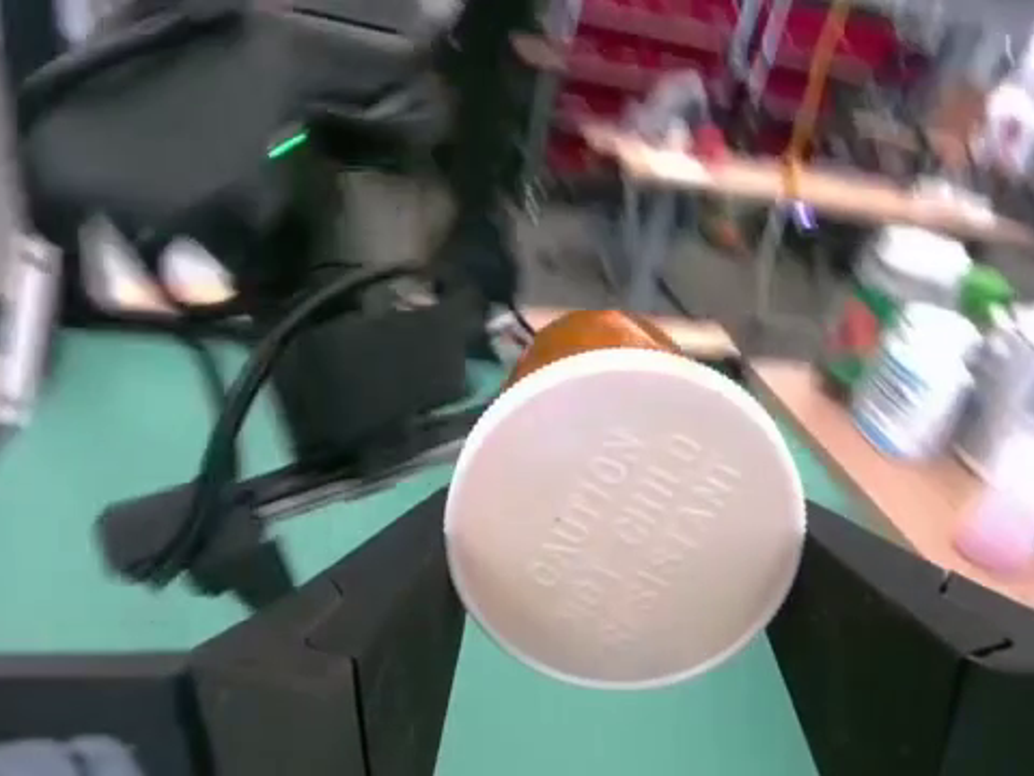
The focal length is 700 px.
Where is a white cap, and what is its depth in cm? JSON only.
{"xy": [627, 516], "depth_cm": 8.6}
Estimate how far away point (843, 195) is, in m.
2.77
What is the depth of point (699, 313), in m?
3.45
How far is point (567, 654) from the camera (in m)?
0.09
